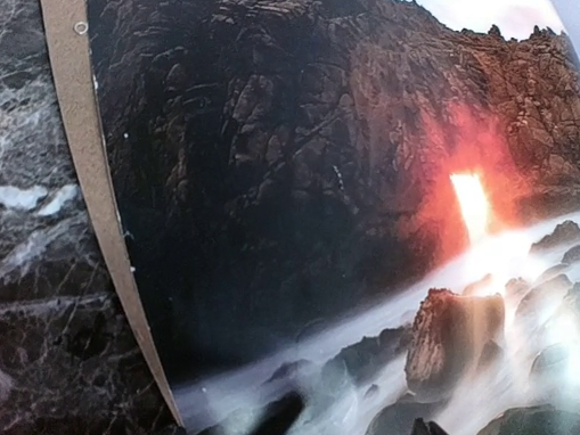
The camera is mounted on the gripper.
What depth would a depth sensor at the camera report for the spot at (507, 146)?
Answer:
19.9 centimeters
How far off is the spot at (288, 402) from whoever took this picture?
Answer:
11.0 centimeters
What is the true 3D distance from the spot at (288, 402) to the spot at (256, 161)?
Answer:
7.4 centimeters
How much farther into the scene does the spot at (410, 216) lie than the spot at (288, 138)?
Answer:
2.2 centimeters
In this picture, how far from the camera is the spot at (256, 161)?
Answer:
11.8 centimeters
Estimate how far from the lens the spot at (307, 202) is.
Answer:
12.5 centimeters
Using depth, how far is the spot at (410, 216) from the spot at (507, 146)?
Answer:
10.2 centimeters
Report the depth value at the spot at (168, 17).
Answer:
11.0 centimeters
